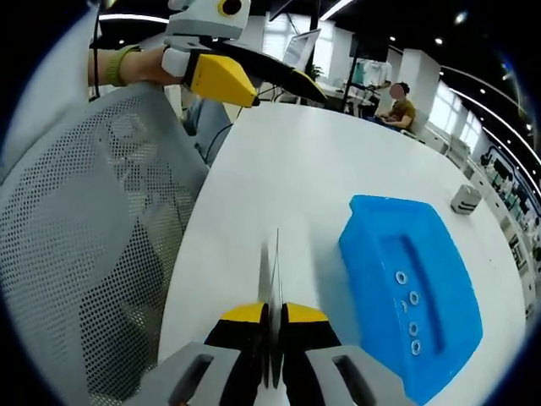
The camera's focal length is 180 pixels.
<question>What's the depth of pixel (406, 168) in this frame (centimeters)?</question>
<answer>32.0</answer>
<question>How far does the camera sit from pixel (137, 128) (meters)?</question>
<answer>0.127</answer>
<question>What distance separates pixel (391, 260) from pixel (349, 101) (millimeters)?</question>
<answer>2177</answer>
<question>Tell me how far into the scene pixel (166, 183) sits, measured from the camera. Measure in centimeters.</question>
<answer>16.8</answer>
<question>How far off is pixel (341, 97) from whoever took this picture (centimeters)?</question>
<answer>154.2</answer>
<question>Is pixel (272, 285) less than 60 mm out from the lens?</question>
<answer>no</answer>
